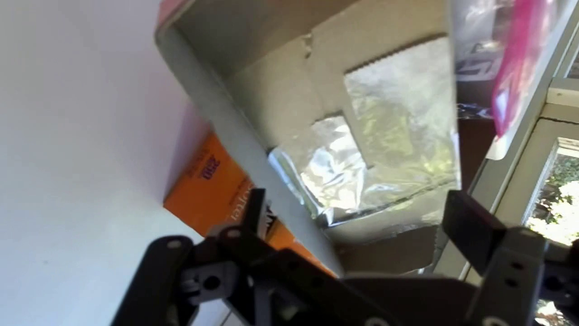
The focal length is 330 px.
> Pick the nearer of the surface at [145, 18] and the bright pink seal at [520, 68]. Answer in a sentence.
The bright pink seal at [520, 68] is closer.
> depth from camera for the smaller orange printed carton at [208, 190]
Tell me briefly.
Maybe 0.287 m.
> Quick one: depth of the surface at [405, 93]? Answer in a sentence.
Its depth is about 0.165 m.
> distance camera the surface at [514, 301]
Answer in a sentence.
The surface at [514, 301] sits about 0.076 m away.
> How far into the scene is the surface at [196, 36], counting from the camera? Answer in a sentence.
I'd say 0.122 m.
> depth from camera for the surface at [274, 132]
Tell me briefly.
Approximately 0.167 m.
